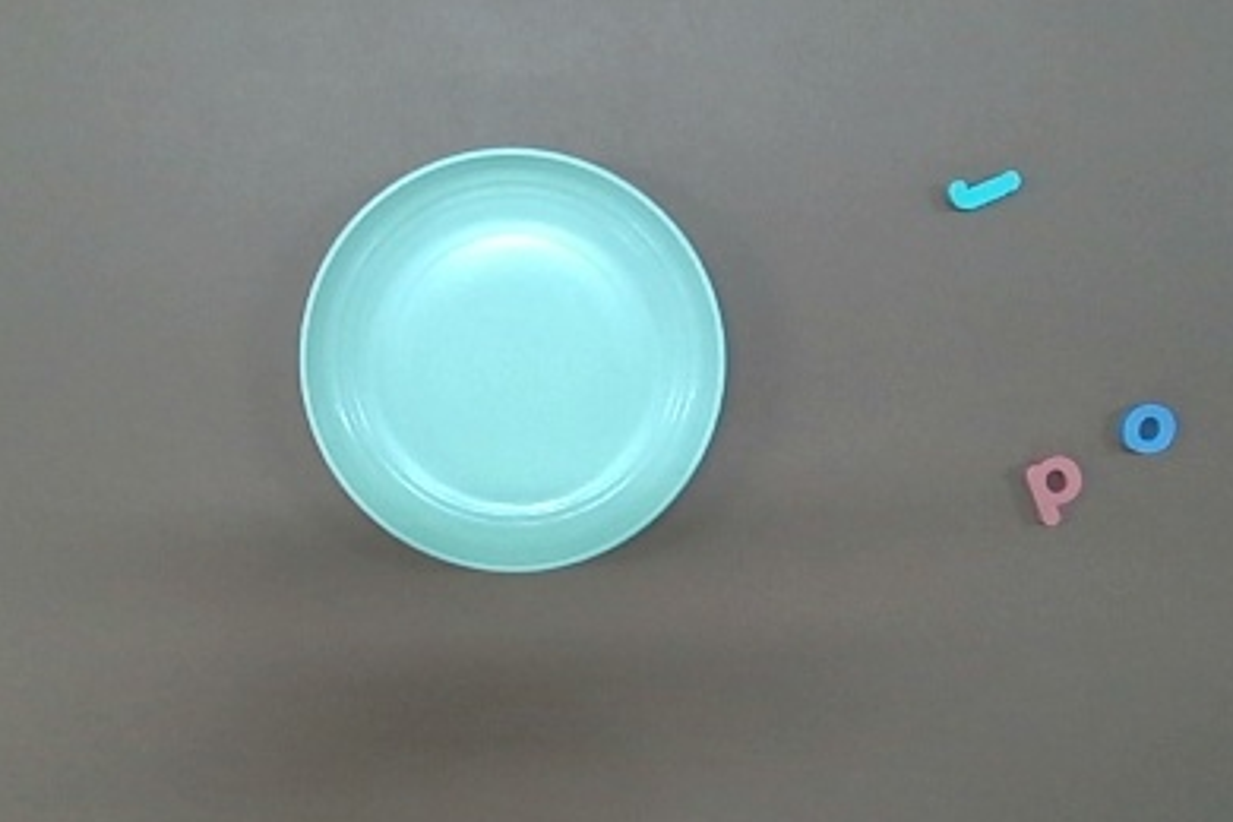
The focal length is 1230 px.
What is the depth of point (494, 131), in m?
0.576
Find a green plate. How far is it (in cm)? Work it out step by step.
Position in the image: (510, 320)
Edge pixels: (301, 360), (725, 360)
Apparent size = 725 - 301 = 424 px
True size: about 19.7 cm
Distance = focal length * true size / apparent size = 1230 * 19.7 / 424 = 57.1 cm
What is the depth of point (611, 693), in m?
0.625
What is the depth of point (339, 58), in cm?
57.1
